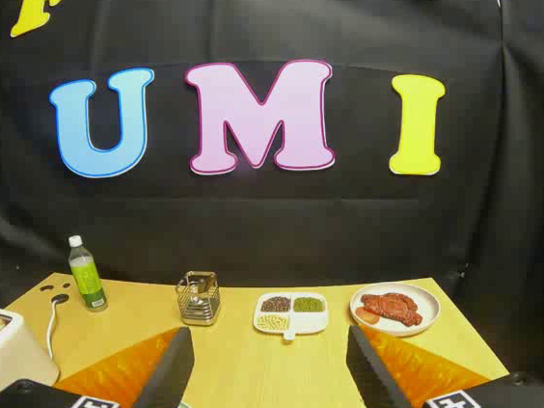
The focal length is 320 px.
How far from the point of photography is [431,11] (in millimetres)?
686

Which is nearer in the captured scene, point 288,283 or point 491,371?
point 491,371

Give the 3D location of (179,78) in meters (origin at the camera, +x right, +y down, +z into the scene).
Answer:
(-0.232, -0.363, 0.717)

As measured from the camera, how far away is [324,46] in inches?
27.92

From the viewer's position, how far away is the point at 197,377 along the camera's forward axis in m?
0.46

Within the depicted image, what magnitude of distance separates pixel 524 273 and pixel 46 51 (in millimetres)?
1691

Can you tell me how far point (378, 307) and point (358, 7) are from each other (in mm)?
872

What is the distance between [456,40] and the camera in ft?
2.33

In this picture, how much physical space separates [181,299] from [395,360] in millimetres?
608

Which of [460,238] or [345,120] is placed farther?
[460,238]

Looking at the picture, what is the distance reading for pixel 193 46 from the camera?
27.43 inches

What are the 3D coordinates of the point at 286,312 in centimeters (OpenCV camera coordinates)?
(3.2, 26.5, 63.5)

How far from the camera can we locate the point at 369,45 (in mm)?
712

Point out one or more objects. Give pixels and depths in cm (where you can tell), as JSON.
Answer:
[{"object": "green-labelled bottle", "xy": [88, 273], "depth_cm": 63.6}, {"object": "wire holder", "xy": [199, 298]}, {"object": "wooden table", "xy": [234, 386], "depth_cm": 43.7}]

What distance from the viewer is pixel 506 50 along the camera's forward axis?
27.88 inches

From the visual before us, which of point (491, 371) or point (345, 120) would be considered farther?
point (345, 120)

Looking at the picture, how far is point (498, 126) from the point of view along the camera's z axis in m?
0.78

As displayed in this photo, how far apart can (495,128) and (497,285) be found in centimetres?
58.1
